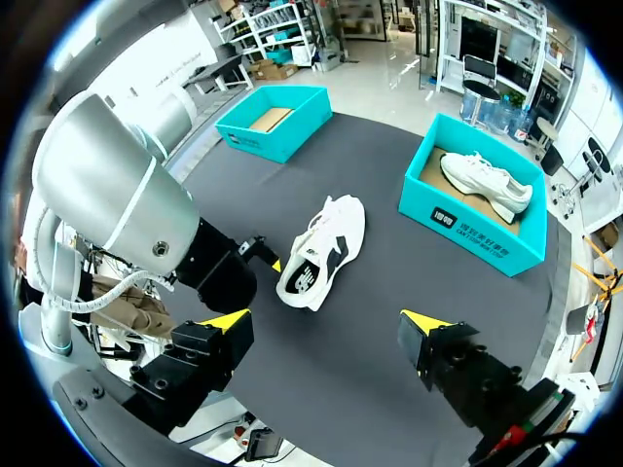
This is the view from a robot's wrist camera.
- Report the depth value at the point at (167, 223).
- 13.4 centimetres from the camera.
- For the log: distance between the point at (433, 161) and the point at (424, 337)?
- roughly 60.4 centimetres
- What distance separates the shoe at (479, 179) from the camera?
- I'd estimate 40.4 centimetres.
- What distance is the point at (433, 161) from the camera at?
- 52.9 centimetres from the camera.
